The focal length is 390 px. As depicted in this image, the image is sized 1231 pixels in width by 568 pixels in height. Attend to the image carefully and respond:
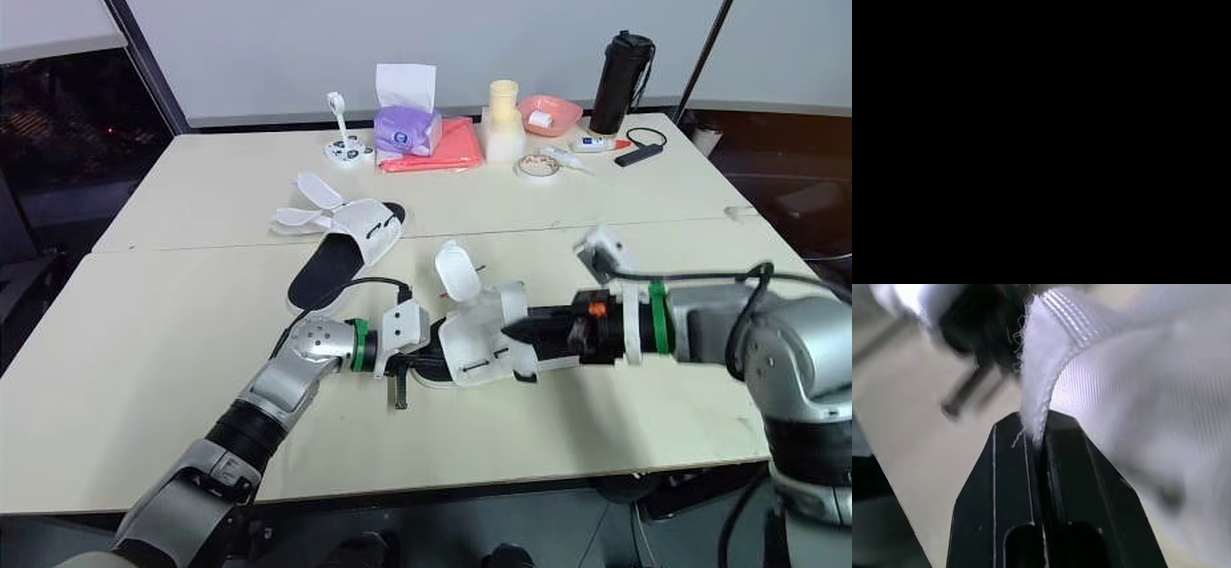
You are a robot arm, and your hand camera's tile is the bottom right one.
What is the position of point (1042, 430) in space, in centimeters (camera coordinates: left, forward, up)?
(0.0, 8.2, -0.1)

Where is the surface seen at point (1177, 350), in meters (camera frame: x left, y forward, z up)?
(-0.060, 0.175, 0.034)

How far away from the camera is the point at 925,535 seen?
0.240 metres

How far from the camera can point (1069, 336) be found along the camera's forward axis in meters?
0.080

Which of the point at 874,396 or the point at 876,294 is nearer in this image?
the point at 876,294

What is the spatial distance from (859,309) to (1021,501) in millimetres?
240

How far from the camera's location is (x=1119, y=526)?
0.065 metres

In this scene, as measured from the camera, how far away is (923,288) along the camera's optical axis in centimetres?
19.8

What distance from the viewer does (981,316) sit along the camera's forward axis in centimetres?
20.7

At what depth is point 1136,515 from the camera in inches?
2.67

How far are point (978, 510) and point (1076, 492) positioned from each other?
0.67 inches

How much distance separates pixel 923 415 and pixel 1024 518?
232 millimetres

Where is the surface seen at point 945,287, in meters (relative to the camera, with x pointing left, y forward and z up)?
(0.052, 0.200, 0.074)

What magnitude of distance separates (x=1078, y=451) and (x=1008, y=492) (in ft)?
0.053

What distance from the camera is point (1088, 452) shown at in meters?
0.076

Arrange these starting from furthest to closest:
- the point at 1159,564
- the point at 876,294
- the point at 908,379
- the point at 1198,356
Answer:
the point at 908,379
the point at 876,294
the point at 1198,356
the point at 1159,564

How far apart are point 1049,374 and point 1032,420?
10mm

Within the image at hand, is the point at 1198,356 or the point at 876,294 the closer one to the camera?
the point at 1198,356

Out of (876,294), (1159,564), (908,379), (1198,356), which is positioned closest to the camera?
(1159,564)

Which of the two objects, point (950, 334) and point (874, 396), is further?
point (874, 396)

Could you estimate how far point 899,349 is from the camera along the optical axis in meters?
0.326

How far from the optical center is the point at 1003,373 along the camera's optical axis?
0.263 metres
